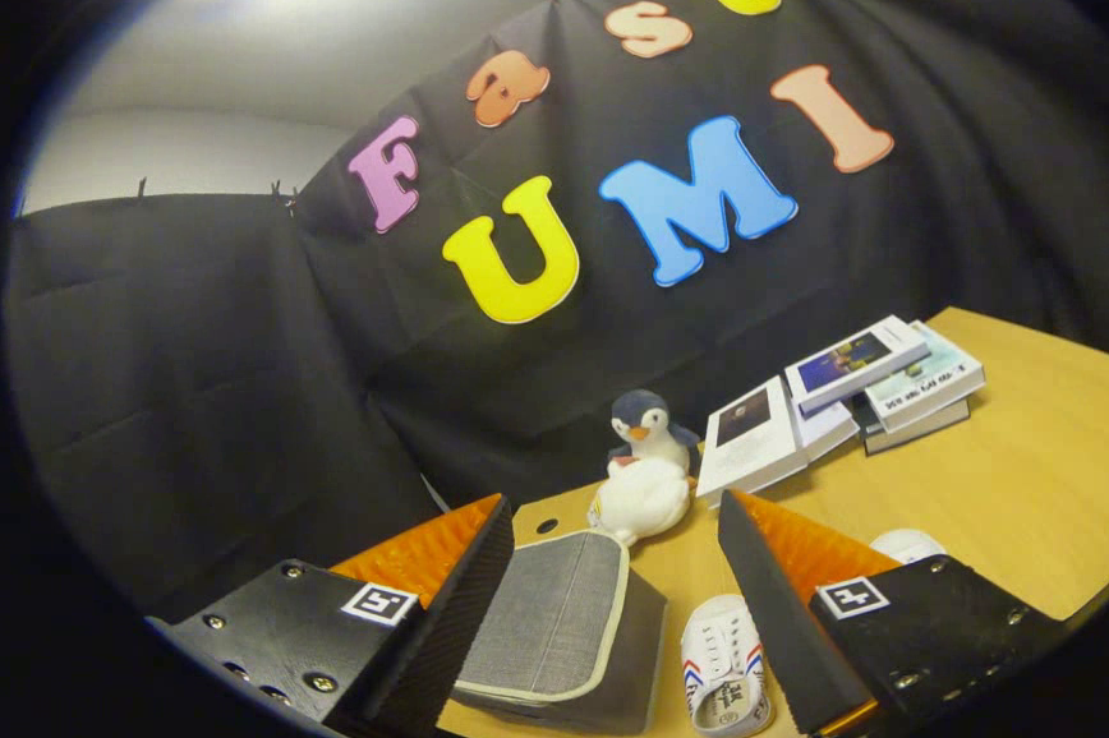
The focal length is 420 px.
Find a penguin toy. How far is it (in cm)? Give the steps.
Position in the image: (657, 438)
Endpoints: (614, 430), (692, 433)
Apparent span = √((692 − 614)² + (433 − 430)²) = 78 px
Real span ≈ 13.3 cm
Distance = focal length × real span / apparent span = 420 × 13.3 / 78 = 71.6 cm
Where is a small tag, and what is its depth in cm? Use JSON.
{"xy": [850, 598], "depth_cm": 6.2}
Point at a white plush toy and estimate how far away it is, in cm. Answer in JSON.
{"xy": [639, 502], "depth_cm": 57.1}
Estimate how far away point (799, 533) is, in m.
0.107
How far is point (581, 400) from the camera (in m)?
0.977
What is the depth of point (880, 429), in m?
0.476
